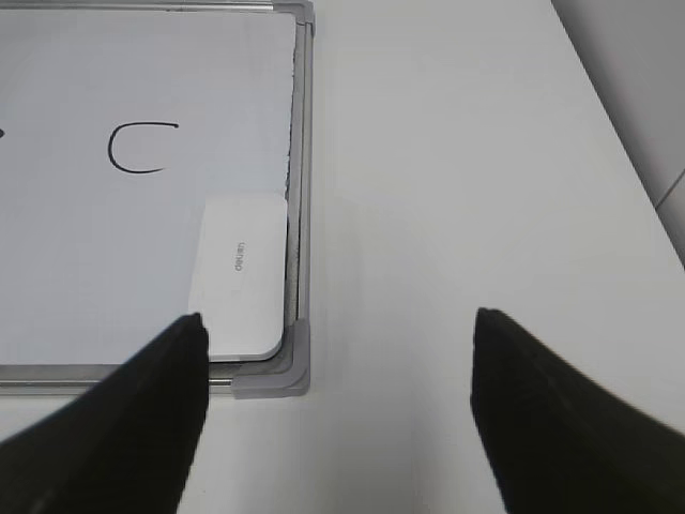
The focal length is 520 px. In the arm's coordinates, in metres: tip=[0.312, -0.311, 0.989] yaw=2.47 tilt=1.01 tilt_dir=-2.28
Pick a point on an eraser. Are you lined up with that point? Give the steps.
Eraser: at (241, 273)
Going straight down, the gripper lands at: (314, 493)
Offset right in the image ≈ -0.051 m
Offset up in the image ≈ 0.130 m
Image right, in the arm's axes = (cos(yaw), sin(yaw)) = (cos(2.47), sin(2.47)) = (-0.783, 0.622)
Image up, in the arm's axes = (-sin(yaw), cos(yaw)) = (-0.622, -0.783)
Move = offset right * image right + offset up * image up = -0.051 * (-0.783, 0.622) + 0.130 * (-0.622, -0.783) = (-0.041, -0.134) m
Goal = tip + move = (0.312, -0.311) + (-0.041, -0.134) = (0.271, -0.445) m
Distance to move = sqrt((-0.041)^2 + (-0.134)^2) = 0.140 m
Lined up (within 0.02 m)? 0.140 >= 0.02, so no
